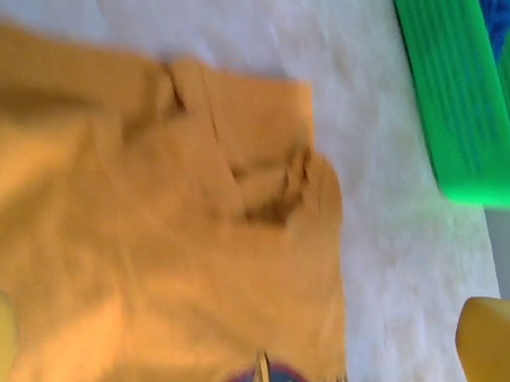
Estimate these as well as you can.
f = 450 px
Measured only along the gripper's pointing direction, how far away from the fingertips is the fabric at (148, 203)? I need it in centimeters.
12.5
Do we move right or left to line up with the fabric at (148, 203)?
left
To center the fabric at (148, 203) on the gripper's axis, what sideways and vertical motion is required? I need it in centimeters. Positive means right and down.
(-4.5, 5.1)
